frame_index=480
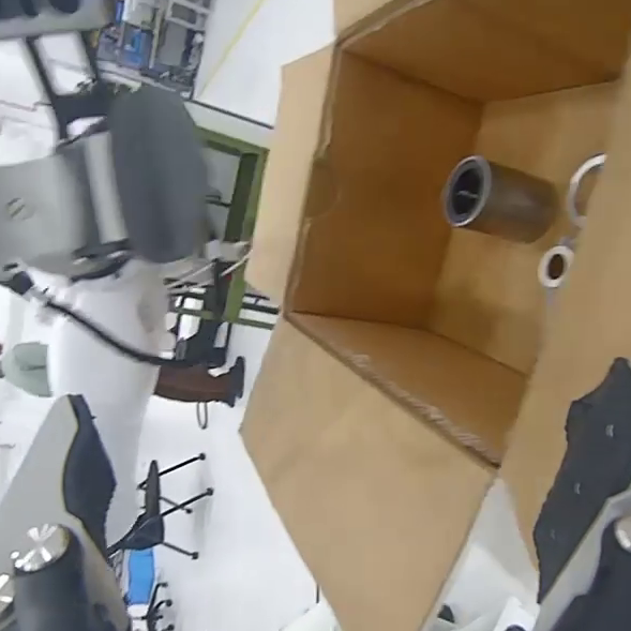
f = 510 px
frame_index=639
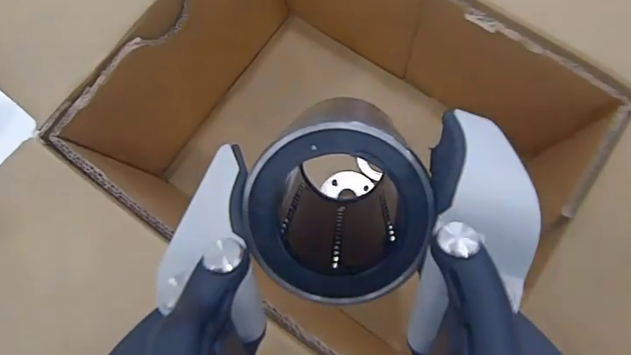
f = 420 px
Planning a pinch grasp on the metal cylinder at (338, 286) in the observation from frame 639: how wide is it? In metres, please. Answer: 0.05m.
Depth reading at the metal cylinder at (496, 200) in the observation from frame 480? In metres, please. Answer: 0.36m.
